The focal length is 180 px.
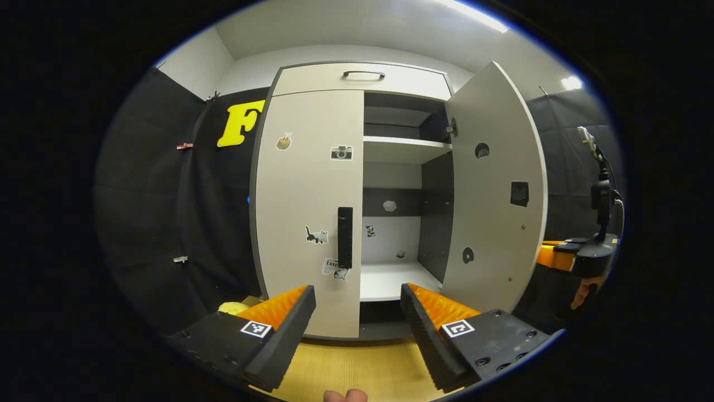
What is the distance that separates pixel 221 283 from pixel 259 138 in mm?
997

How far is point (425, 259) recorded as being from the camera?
61.3 centimetres

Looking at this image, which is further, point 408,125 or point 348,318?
point 408,125

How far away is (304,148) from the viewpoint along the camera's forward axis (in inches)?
15.06

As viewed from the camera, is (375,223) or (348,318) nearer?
(348,318)

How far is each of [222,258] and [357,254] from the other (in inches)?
33.39

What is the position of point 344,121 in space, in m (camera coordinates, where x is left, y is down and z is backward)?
(0.028, -0.221, -0.384)

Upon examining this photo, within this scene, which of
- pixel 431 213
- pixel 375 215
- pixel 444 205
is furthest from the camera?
pixel 375 215

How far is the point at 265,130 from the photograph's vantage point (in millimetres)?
376

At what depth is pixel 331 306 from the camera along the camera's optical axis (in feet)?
1.338

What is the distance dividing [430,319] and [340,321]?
466 millimetres

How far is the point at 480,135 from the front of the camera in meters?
0.276

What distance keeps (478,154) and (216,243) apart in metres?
1.165

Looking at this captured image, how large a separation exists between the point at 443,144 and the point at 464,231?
0.263 m

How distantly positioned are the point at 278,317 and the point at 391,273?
57.5cm

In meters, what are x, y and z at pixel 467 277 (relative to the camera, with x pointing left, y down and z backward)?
(-0.249, 0.186, -0.311)

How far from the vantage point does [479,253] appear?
288mm

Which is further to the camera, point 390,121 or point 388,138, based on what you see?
point 390,121

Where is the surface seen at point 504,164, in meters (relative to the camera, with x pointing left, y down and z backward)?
(-0.255, -0.077, -0.222)

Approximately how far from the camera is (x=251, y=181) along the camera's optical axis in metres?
0.377

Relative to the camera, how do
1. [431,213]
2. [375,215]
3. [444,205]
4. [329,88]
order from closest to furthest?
[329,88], [444,205], [431,213], [375,215]

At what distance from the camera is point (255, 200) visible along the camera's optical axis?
38.1cm

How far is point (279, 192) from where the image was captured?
0.383 metres
